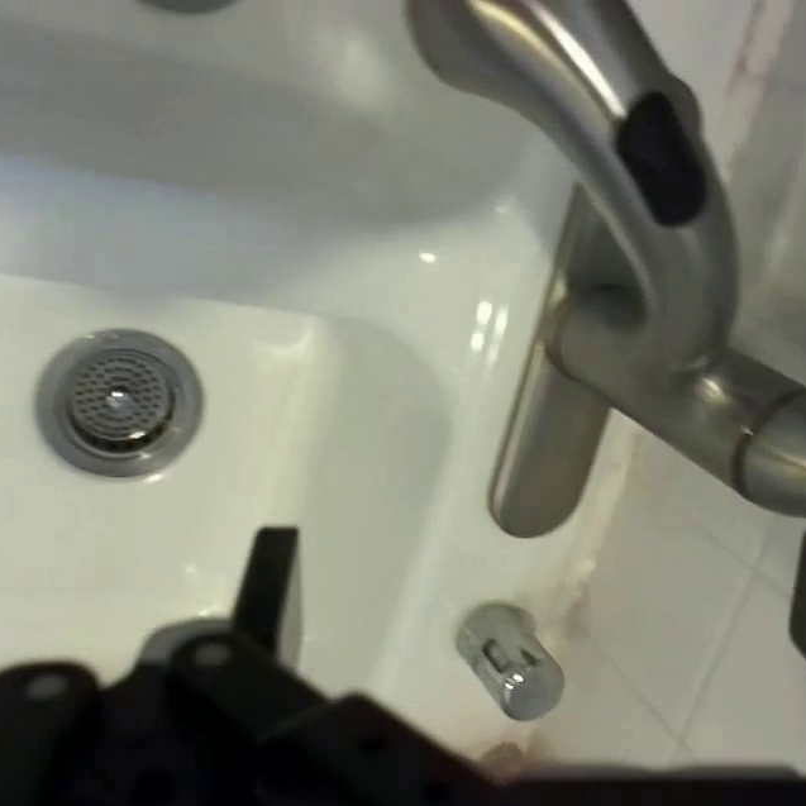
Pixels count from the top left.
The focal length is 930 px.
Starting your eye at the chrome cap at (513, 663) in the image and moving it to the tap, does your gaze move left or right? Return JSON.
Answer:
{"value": "right"}
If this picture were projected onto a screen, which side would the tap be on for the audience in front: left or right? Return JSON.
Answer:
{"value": "right"}
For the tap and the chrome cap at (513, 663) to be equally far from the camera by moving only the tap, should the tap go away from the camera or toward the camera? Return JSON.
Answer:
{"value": "away from the camera"}
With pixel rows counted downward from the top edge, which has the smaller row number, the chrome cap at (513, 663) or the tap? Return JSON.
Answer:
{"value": "the tap"}
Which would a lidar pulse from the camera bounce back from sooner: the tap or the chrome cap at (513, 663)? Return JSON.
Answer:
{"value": "the tap"}
